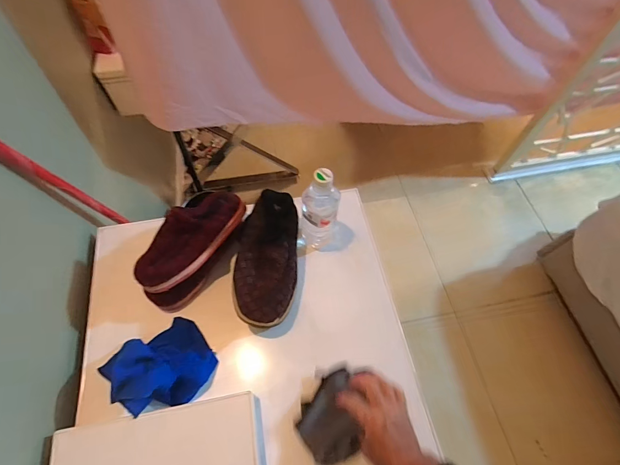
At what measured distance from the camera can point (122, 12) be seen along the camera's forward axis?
0.67m

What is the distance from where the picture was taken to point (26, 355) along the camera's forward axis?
50.0 cm

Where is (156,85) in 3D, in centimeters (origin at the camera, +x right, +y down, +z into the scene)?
(-35.1, -33.6, 76.6)

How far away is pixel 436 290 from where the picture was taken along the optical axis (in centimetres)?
137.0

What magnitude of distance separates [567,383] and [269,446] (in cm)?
130.1

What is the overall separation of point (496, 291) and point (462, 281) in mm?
139

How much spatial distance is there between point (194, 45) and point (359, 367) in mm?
764

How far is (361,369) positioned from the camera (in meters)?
0.62

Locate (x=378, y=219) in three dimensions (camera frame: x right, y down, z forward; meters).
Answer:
(0.321, -0.062, 1.555)

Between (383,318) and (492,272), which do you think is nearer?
(383,318)

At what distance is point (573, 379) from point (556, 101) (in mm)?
1078

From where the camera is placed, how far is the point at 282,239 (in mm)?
627

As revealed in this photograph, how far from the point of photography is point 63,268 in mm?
641

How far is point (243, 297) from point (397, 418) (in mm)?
311

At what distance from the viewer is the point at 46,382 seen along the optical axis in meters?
0.54

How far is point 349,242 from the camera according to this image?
0.74m

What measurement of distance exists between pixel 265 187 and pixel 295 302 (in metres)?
1.19

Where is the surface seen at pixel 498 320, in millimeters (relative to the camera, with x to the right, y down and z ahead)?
(794, 373, 1408)

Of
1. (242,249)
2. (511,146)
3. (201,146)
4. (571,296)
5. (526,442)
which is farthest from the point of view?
(201,146)

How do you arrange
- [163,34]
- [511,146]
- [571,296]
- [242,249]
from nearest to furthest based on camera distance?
[242,249], [163,34], [571,296], [511,146]

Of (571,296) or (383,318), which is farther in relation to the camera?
(571,296)

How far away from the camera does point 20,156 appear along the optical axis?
54.8cm

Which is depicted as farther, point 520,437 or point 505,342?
point 505,342
